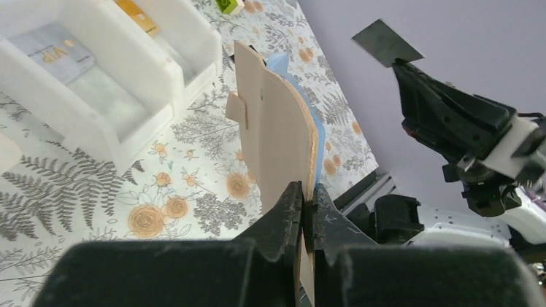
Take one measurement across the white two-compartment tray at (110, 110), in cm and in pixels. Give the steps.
Physical span: about 13.0 cm
Opposite edges: (34, 115), (118, 19)
Span in the image = sqrt((118 - 34)^2 + (115 - 19)^2) = 128 px
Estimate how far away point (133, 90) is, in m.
0.40
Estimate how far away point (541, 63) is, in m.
0.67
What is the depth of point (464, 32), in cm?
73.0
